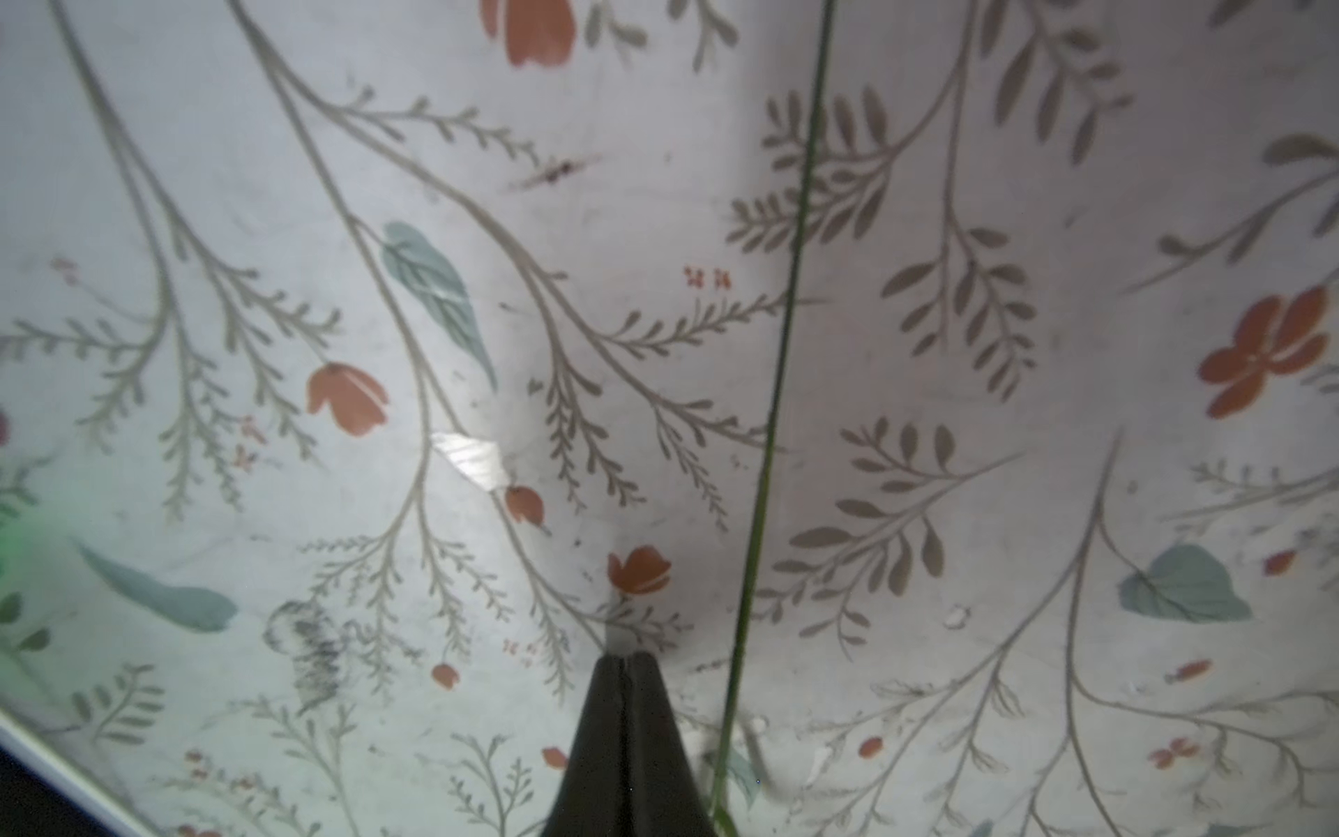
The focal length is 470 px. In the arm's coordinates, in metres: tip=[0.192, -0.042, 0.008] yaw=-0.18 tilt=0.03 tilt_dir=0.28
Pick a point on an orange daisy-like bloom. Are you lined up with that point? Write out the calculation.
Orange daisy-like bloom: at (639, 577)
Spot straight below the gripper: (636, 647)
Error right in the picture ≈ 0.000 m
Error up in the picture ≈ 0.020 m
Picture right, in the arm's axes = (cos(yaw), sin(yaw)) = (cos(-0.18), sin(-0.18)) = (0.984, -0.179)
Picture up, in the arm's axes = (-sin(yaw), cos(yaw)) = (0.179, 0.984)
Move = error right · picture right + error up · picture up = 0.000 · (0.984, -0.179) + 0.020 · (0.179, 0.984) = (0.004, 0.020) m
Goal = tip + move = (0.192, -0.042) + (0.004, 0.020) = (0.196, -0.022) m
Length of the move = √(0.004² + 0.020²) = 0.02040 m
Lined up (within 0.02 m)? 0.02040 ≥ 0.02, so no
